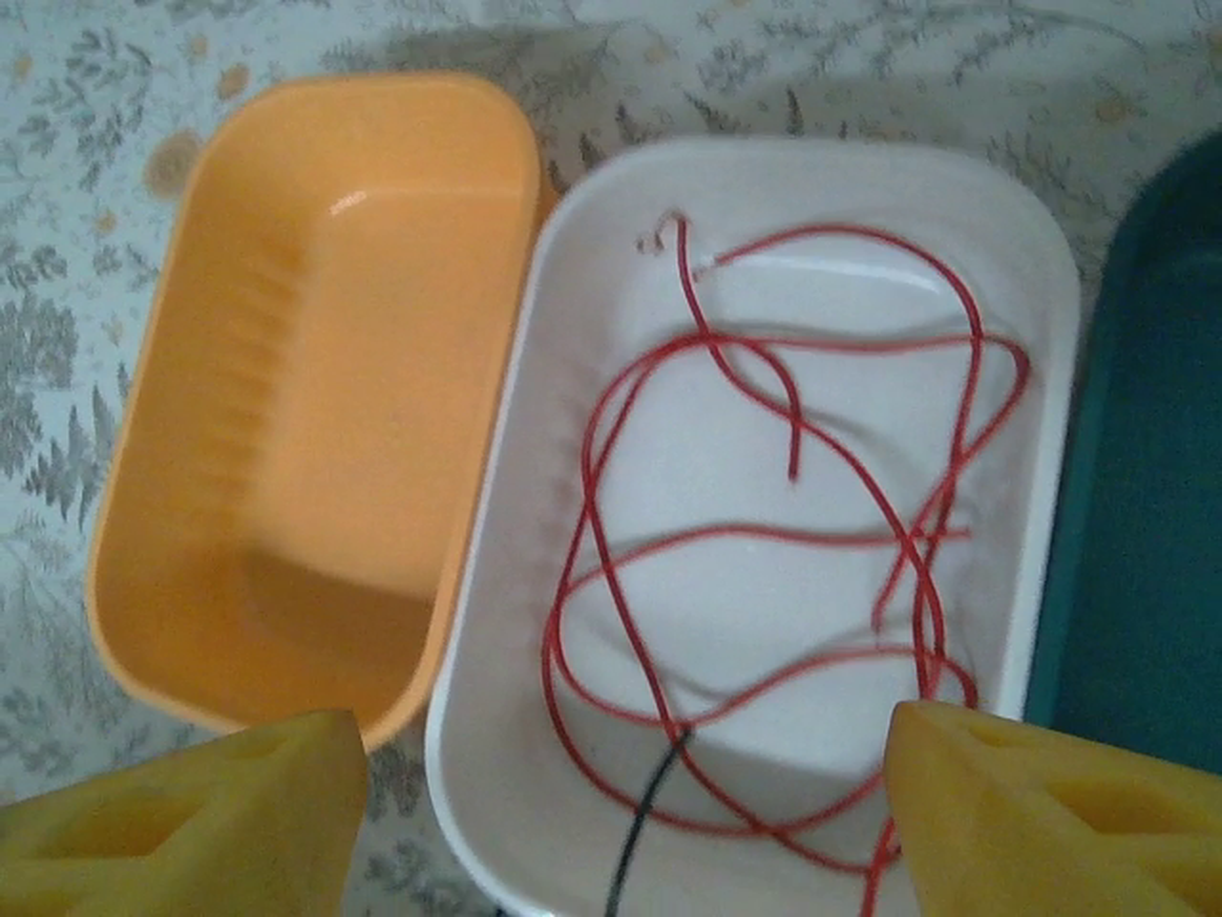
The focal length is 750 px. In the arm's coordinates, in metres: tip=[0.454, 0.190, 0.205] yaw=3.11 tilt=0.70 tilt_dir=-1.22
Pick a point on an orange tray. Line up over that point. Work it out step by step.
Orange tray: at (281, 535)
Going straight down, the gripper lands at: (777, 654)
Error right in the image ≈ -0.217 m
Error up in the image ≈ 0.051 m
Image right, in the arm's axes = (cos(yaw), sin(yaw)) = (cos(3.11), sin(3.11)) = (-1.000, 0.032)
Image up, in the arm's axes = (-sin(yaw), cos(yaw)) = (-0.032, -1.000)
Move = error right * image right + error up * image up = -0.217 * (-1.000, 0.032) + 0.051 * (-0.032, -1.000) = (0.215, -0.058) m
New position = tip + move = (0.454, 0.190) + (0.215, -0.058) = (0.669, 0.132) m
Length of the move = sqrt(0.215^2 + (-0.058)^2) = 0.223 m
Lined up before moving (within 0.02 m)? 0.223 >= 0.02, so no
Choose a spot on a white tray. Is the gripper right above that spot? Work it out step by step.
White tray: at (728, 610)
Going straight down, the gripper lands at: (777, 654)
Error right in the image ≈ -0.016 m
Error up in the image ≈ 0.015 m
Image right, in the arm's axes = (cos(yaw), sin(yaw)) = (cos(3.11), sin(3.11)) = (-1.000, 0.032)
Image up, in the arm's axes = (-sin(yaw), cos(yaw)) = (-0.032, -1.000)
Move = error right * image right + error up * image up = -0.016 * (-1.000, 0.032) + 0.015 * (-0.032, -1.000) = (0.016, -0.016) m
New position = tip + move = (0.454, 0.190) + (0.016, -0.016) = (0.470, 0.174) m
Length of the move = sqrt(0.016^2 + (-0.016)^2) = 0.023 m
Lined up (within 0.02 m)? 0.023 >= 0.02, so no
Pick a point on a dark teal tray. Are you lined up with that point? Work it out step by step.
Dark teal tray: at (1127, 669)
Going straight down, the gripper lands at: (777, 654)
Error right in the image ≈ 0.109 m
Error up in the image ≈ -0.006 m
Image right, in the arm's axes = (cos(yaw), sin(yaw)) = (cos(3.11), sin(3.11)) = (-1.000, 0.032)
Image up, in the arm's axes = (-sin(yaw), cos(yaw)) = (-0.032, -1.000)
Move = error right * image right + error up * image up = 0.109 * (-1.000, 0.032) + (-0.006) * (-0.032, -1.000) = (-0.109, 0.009) m
New position = tip + move = (0.454, 0.190) + (-0.109, 0.009) = (0.345, 0.199) m
Length of the move = sqrt((-0.109)^2 + 0.009^2) = 0.109 m
Lined up (within 0.02 m)? 0.109 >= 0.02, so no
